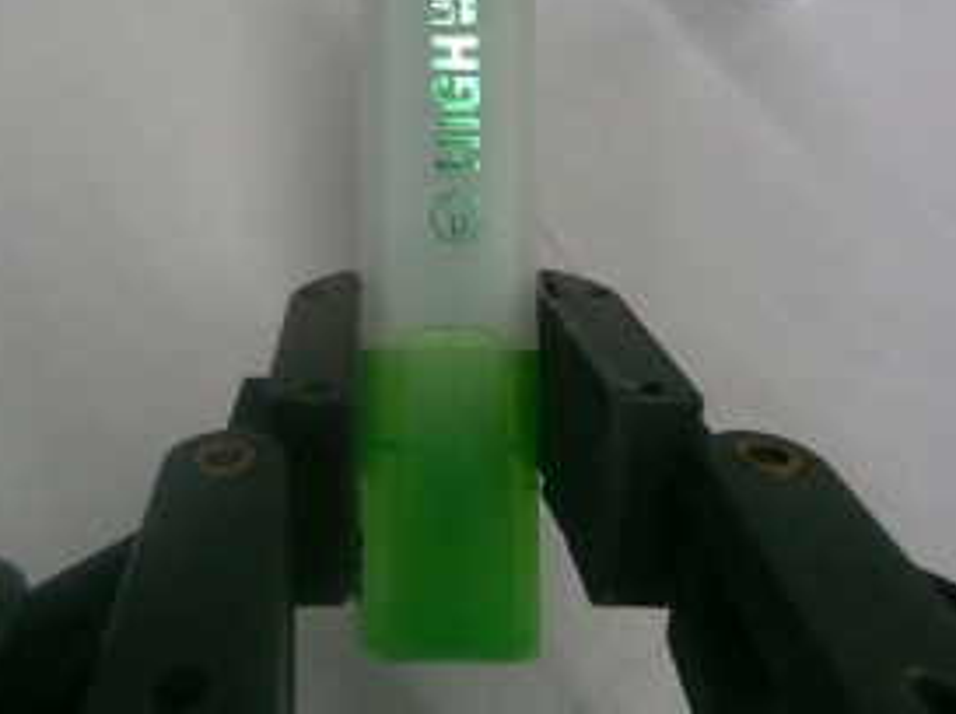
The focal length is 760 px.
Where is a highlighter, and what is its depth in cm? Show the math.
Location: (446, 309)
Edges: (358, 267), (534, 267)
Apparent span = 534 - 358 = 176 px
True span ≈ 2.0 cm
Distance from the camera = focal length × true span / apparent span = 760 × 2.0 / 176 = 8.6 cm
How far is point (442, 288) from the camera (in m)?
0.083
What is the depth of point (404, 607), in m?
0.079
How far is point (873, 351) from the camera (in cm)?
14.1
